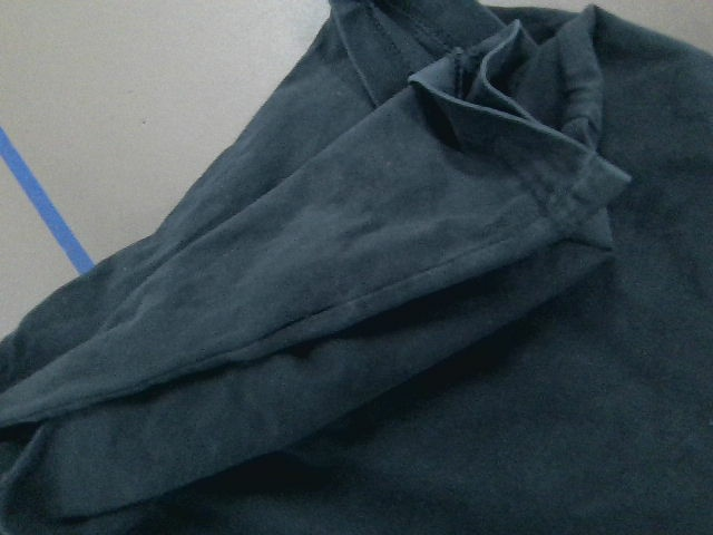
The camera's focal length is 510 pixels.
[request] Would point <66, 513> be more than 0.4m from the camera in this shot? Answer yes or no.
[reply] no
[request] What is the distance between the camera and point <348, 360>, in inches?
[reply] 7.2in
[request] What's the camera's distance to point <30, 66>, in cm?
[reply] 30.2cm
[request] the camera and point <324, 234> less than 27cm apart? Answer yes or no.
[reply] yes
